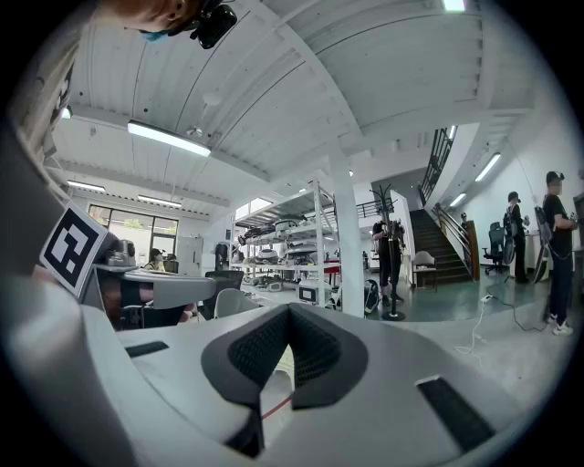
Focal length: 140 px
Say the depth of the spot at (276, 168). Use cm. It's roughly 240.0 cm from the lens.
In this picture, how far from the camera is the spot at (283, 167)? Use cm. Roughly 232.2 cm from the viewpoint.
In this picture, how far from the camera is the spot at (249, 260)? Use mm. Depth: 1976 mm.
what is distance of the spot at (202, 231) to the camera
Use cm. I'd estimate 438.4 cm.
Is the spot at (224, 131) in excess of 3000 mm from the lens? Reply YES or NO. NO.
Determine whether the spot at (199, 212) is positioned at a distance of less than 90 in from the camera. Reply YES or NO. NO.
